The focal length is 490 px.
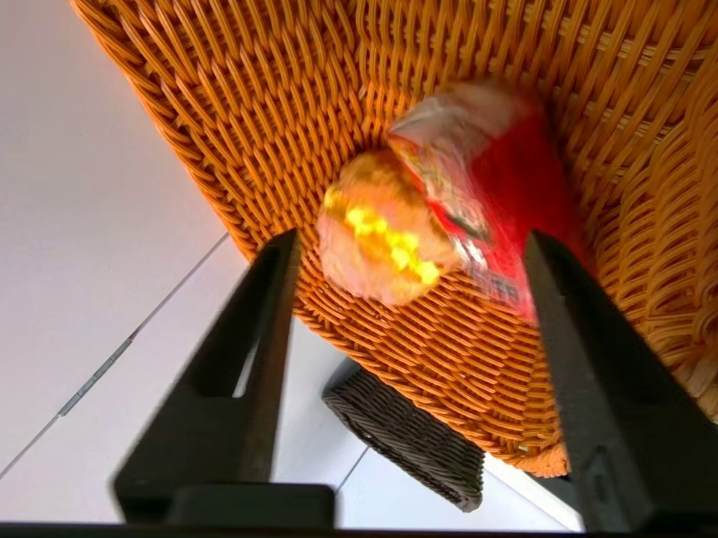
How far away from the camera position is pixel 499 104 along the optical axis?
17.2cm

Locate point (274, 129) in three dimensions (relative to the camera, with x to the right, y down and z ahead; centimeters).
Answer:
(-3.9, -6.4, 22.5)

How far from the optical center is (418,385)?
0.963ft

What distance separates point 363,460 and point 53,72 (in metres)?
0.933

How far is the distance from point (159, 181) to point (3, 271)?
0.068m

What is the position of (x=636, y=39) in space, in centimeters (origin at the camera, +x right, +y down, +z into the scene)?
(8.1, -6.7, 14.0)

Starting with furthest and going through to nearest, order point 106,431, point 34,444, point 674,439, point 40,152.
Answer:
point 106,431 > point 34,444 > point 40,152 > point 674,439

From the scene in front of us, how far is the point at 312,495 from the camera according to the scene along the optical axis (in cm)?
6.6

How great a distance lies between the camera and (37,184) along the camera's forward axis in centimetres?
17.0

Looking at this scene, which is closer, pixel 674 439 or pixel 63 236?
pixel 674 439

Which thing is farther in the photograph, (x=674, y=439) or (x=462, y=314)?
(x=462, y=314)

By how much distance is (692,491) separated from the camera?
0.198ft

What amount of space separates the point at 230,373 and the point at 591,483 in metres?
0.065

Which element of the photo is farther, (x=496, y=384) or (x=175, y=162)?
(x=496, y=384)

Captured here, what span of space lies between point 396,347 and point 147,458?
0.775 feet

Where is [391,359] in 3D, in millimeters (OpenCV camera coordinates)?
(20, 57, 304)

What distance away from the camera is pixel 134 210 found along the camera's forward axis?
211 mm

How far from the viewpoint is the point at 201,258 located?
0.873ft

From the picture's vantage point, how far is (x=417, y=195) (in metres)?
0.225

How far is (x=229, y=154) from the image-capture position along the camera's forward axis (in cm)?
21.6

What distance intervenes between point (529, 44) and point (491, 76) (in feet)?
0.072

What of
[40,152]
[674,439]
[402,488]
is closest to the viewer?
[674,439]

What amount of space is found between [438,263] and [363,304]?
0.292ft
